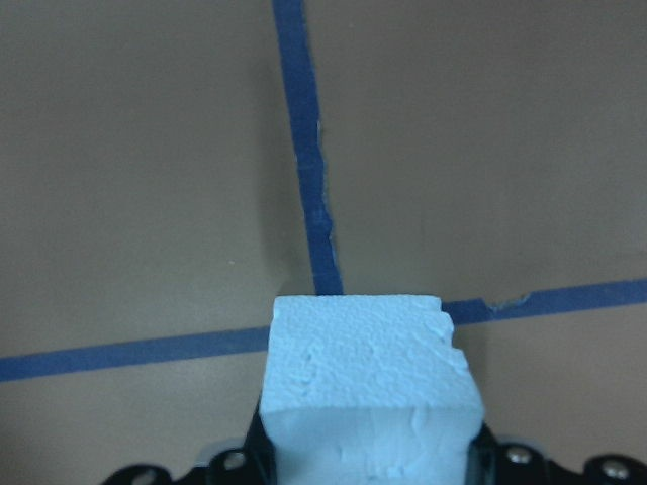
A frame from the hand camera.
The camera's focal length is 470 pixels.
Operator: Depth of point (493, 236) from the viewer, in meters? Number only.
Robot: 0.160
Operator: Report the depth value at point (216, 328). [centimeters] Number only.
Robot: 17.1
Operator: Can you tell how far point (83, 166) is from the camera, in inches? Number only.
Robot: 6.1
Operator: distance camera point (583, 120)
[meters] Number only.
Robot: 0.148
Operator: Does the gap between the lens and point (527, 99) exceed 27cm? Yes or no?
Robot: no
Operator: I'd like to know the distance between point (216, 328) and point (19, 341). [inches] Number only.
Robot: 2.9
